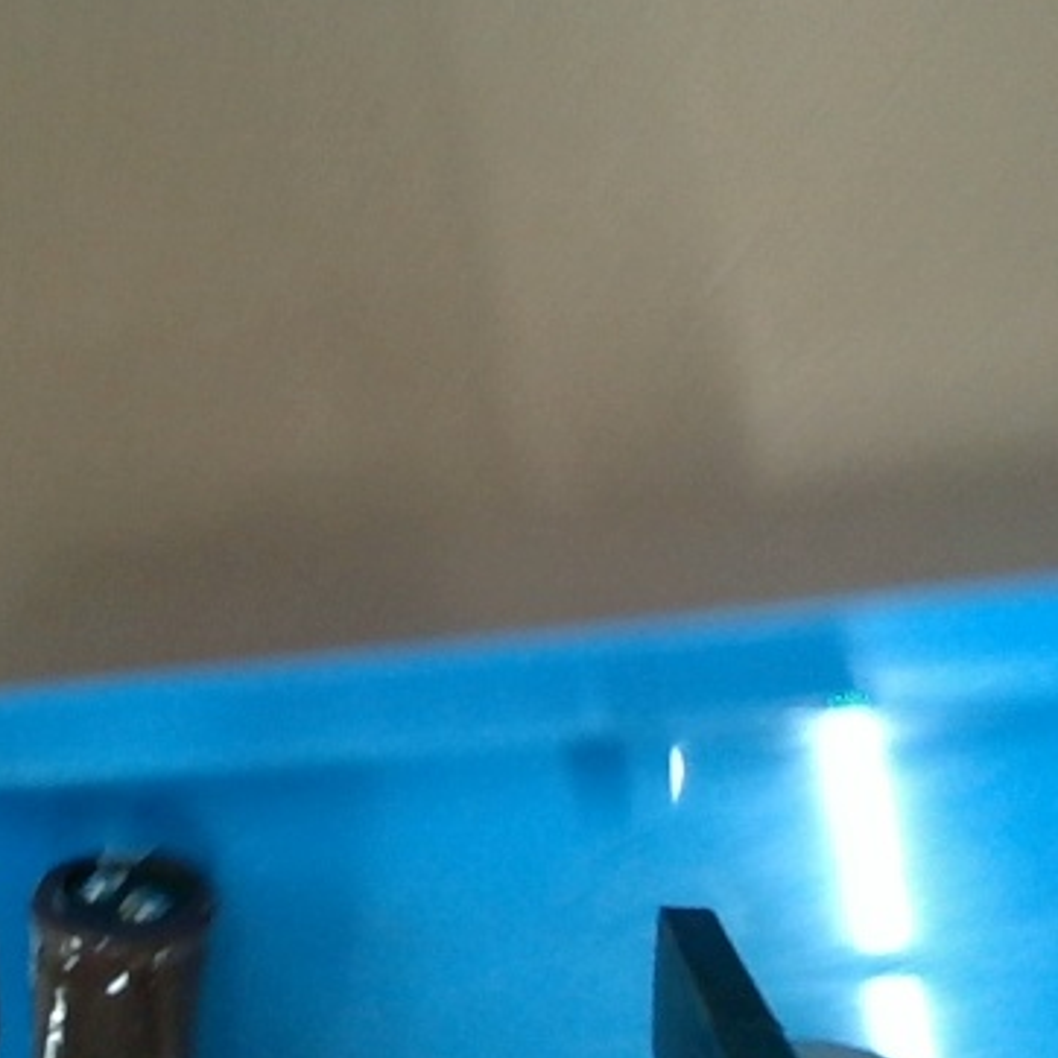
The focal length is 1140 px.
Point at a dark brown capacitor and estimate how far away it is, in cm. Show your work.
Location: (118, 1030)
Endpoints: (36, 1041), (194, 1047)
Apparent span = sqrt((194 - 36)**2 + (1047 - 1041)**2) = 158 px
Actual span ~ 2.6 cm
Depth = focal length * actual span / apparent span = 1140 * 2.6 / 158 = 18.8 cm
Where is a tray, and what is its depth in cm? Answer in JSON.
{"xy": [477, 796], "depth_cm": 18.6}
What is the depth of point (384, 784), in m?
0.189
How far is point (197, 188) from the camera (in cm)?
17.8
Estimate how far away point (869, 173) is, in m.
0.161
